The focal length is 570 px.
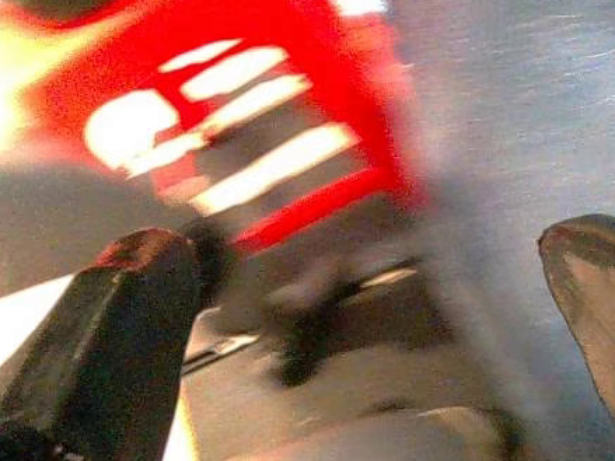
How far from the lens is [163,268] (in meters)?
0.083

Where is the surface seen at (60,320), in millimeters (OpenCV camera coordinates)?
(-29, 11, 69)

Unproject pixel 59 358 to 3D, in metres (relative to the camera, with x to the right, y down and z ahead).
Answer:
(-0.027, 0.014, 0.064)

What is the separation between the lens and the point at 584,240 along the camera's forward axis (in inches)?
3.34

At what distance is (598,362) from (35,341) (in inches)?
3.15

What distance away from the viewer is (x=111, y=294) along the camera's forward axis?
7.2 cm

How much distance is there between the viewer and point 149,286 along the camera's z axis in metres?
0.078

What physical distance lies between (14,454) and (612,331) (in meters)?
0.078

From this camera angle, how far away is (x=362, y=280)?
76.4 centimetres

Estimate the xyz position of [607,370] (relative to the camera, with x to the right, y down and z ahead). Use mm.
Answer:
(46, 22, 83)

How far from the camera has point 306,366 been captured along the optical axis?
0.669 m

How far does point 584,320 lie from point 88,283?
7.4 cm

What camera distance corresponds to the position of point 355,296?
0.751 meters

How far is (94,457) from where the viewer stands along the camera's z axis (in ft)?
0.207

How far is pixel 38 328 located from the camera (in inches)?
2.72
